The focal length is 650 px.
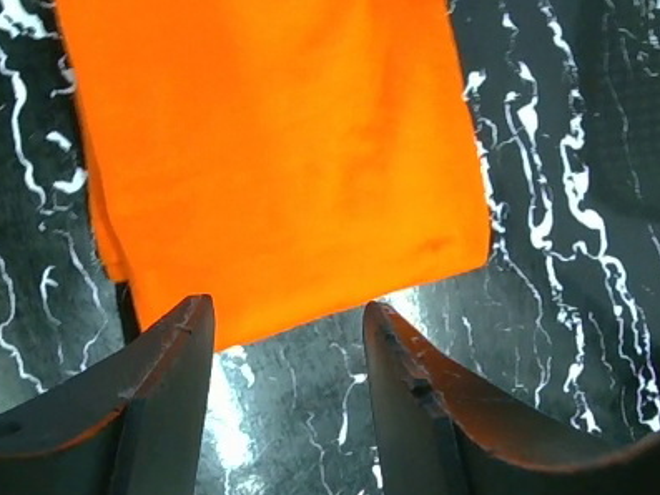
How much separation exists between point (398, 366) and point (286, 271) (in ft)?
0.715

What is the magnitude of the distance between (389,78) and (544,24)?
0.461ft

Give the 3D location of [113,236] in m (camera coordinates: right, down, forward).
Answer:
(-0.100, -0.005, 0.296)

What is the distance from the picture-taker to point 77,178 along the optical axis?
0.992 feet

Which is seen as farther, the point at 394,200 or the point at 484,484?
the point at 394,200

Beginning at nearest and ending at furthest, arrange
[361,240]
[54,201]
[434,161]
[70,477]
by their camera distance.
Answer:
[70,477]
[54,201]
[361,240]
[434,161]

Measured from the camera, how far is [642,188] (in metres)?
0.476

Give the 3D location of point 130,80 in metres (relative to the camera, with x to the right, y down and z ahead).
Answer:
(-0.091, -0.076, 0.288)

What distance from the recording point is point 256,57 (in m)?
0.315

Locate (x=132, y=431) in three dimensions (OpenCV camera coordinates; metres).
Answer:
(-0.025, 0.023, 0.081)

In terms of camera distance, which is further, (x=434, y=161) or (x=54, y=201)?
(x=434, y=161)

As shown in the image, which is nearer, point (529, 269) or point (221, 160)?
point (221, 160)

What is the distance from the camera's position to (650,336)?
0.488 m

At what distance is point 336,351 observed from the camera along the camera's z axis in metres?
0.370

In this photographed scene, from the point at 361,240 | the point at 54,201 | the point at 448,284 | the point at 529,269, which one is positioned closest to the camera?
the point at 54,201

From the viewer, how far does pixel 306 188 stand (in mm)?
331

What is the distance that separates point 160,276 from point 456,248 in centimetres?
17.3

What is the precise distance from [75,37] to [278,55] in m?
0.097

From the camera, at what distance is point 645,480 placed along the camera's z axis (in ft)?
0.137

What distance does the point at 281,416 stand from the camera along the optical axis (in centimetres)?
35.7

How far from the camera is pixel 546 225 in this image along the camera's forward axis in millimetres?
436

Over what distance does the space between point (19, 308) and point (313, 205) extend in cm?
15.0

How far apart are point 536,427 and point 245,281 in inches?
9.72
